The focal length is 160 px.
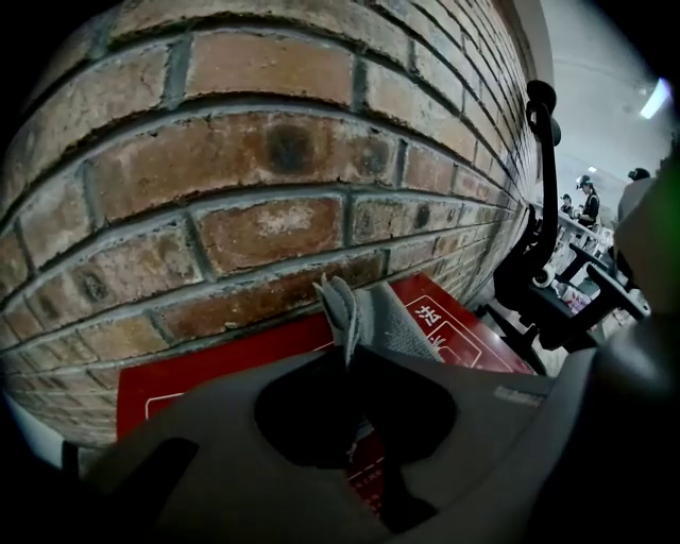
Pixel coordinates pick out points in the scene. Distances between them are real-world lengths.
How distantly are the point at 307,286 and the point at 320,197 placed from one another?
84 millimetres

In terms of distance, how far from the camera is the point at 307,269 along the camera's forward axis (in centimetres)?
14.5

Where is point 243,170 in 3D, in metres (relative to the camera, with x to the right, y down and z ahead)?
(-0.062, -0.062, 0.081)

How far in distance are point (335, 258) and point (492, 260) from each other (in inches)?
47.55

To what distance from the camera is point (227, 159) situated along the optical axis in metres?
0.072

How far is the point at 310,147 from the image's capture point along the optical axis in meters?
0.093

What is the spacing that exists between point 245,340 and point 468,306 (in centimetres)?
117.7

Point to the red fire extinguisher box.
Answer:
[203, 376]

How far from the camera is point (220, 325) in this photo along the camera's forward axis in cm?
12.2

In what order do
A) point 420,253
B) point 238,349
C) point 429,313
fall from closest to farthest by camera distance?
point 238,349 → point 429,313 → point 420,253

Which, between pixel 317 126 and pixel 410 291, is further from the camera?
pixel 410 291

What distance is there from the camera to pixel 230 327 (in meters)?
0.129

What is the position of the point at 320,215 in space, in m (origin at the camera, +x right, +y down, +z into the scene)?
(-0.019, -0.044, 0.125)

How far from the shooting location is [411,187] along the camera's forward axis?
6.28 inches

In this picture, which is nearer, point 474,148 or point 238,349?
point 238,349

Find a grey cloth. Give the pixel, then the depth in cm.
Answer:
(371,318), 12.1 cm

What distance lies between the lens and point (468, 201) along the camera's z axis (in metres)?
0.250

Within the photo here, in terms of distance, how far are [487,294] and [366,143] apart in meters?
1.392

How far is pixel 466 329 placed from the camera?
0.136 metres
